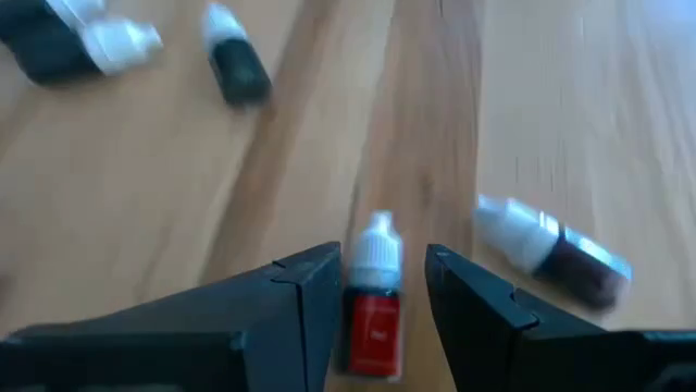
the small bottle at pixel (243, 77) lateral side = left
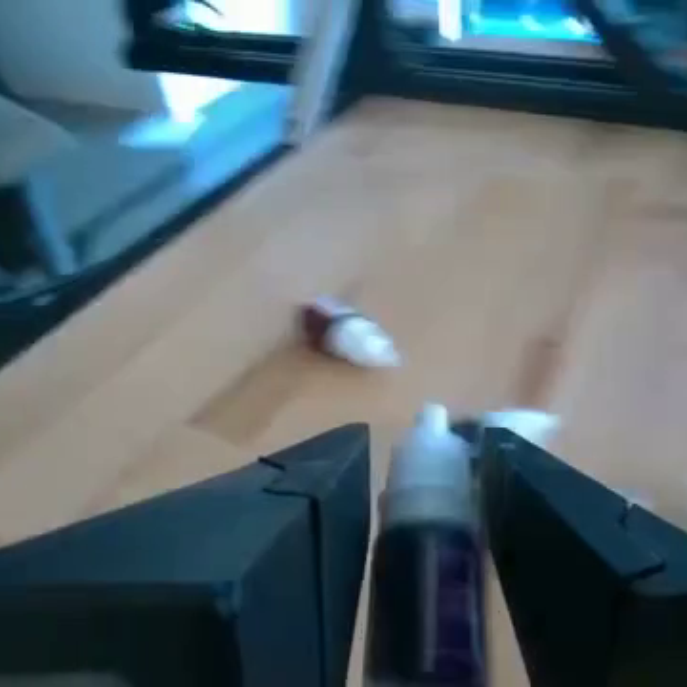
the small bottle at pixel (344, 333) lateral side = left
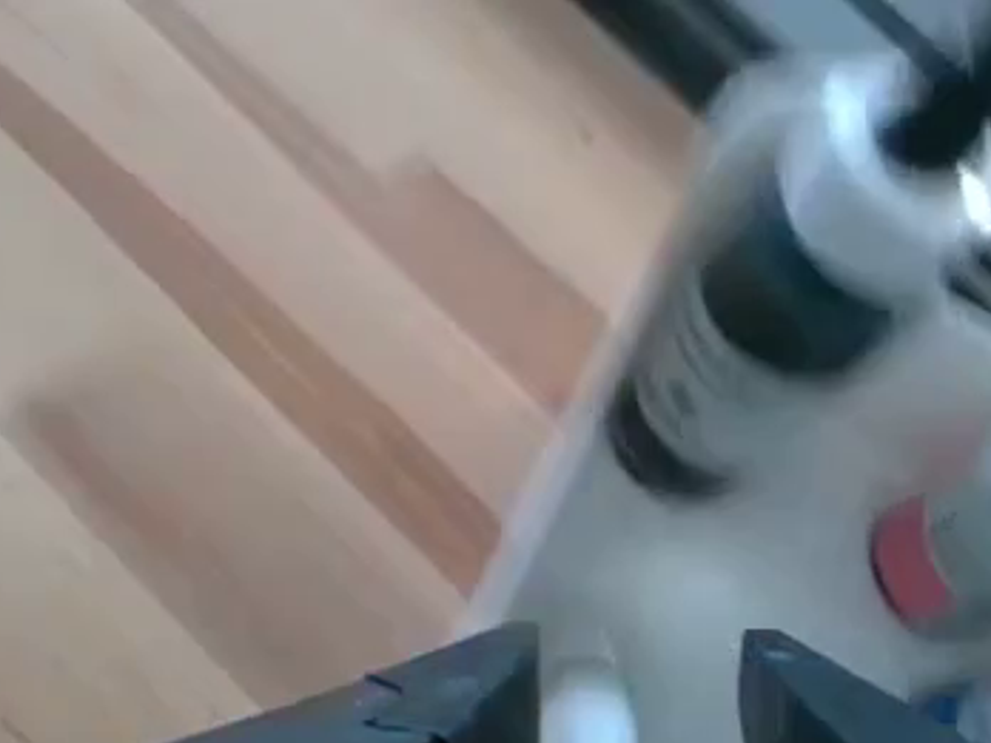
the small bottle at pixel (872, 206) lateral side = right
